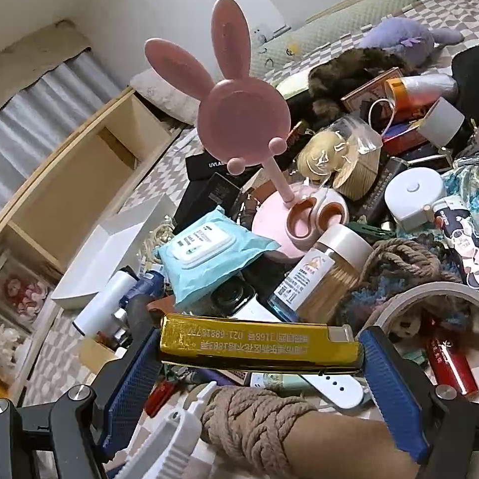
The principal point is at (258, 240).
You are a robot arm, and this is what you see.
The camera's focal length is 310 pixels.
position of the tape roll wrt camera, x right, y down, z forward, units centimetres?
(7.5, 3.3, 15.9)

